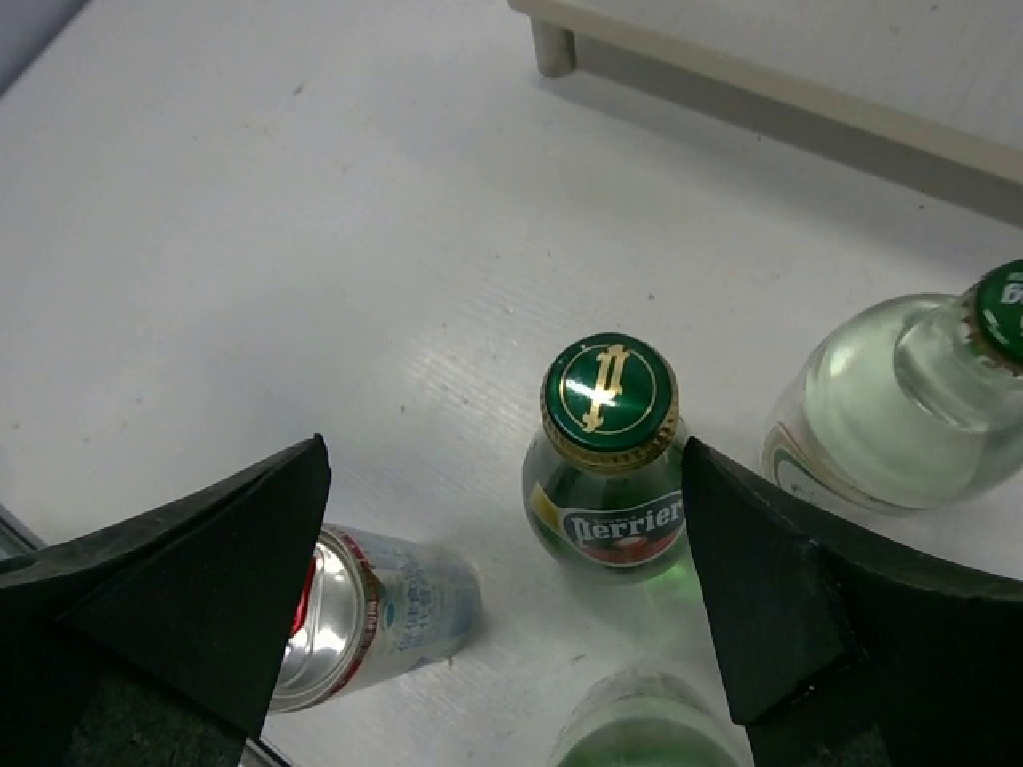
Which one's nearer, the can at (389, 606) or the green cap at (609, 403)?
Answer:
It looks like the green cap is nearer.
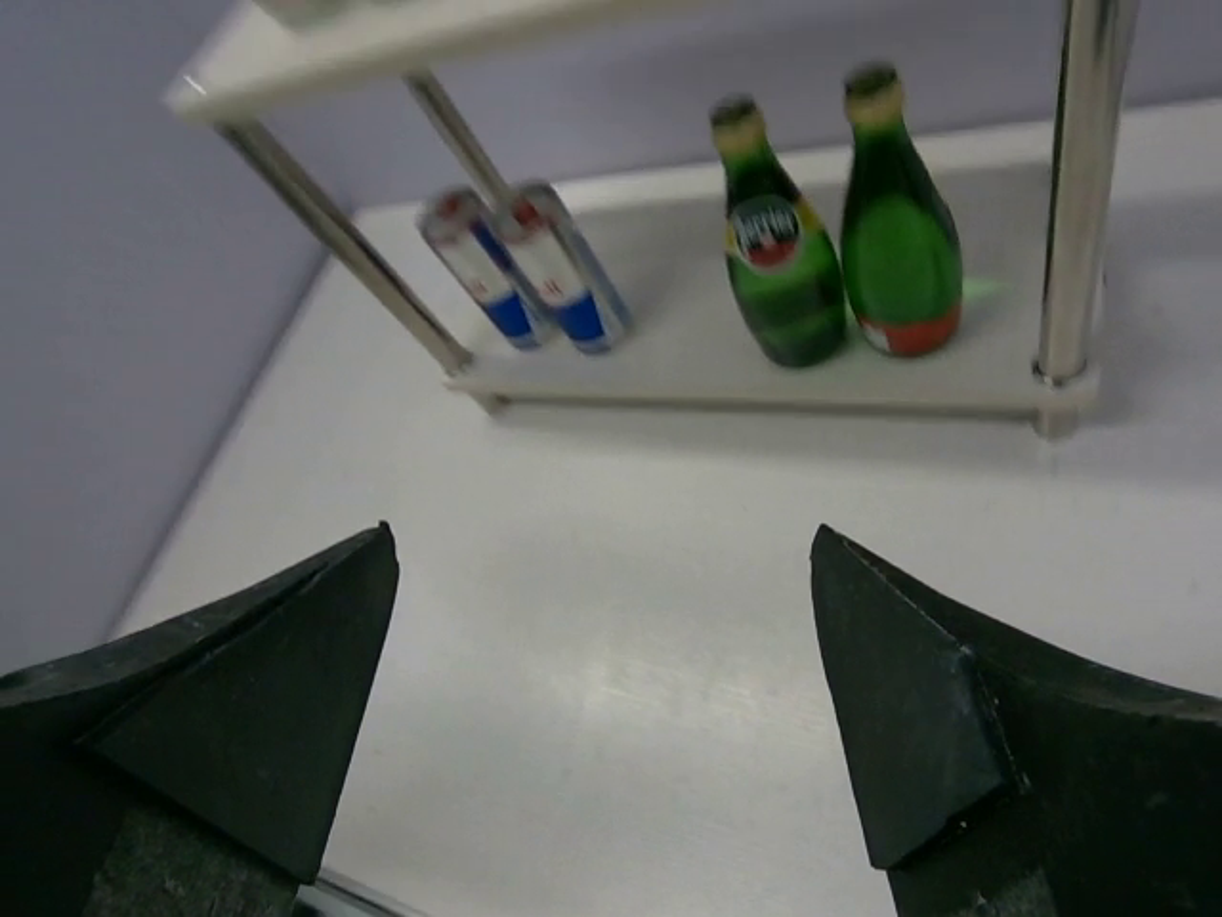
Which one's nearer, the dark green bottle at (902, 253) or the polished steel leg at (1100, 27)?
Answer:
It looks like the polished steel leg is nearer.
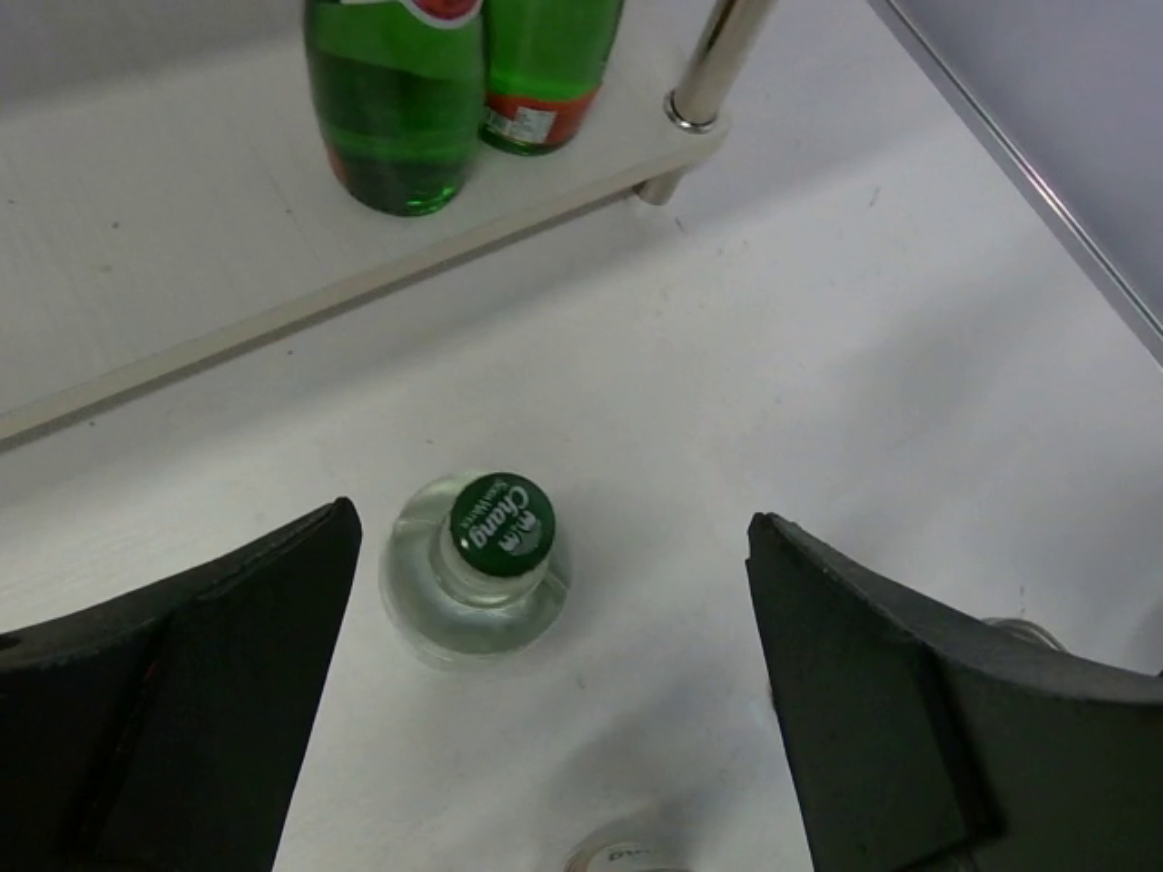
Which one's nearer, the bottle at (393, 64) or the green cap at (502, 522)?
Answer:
It looks like the green cap is nearer.
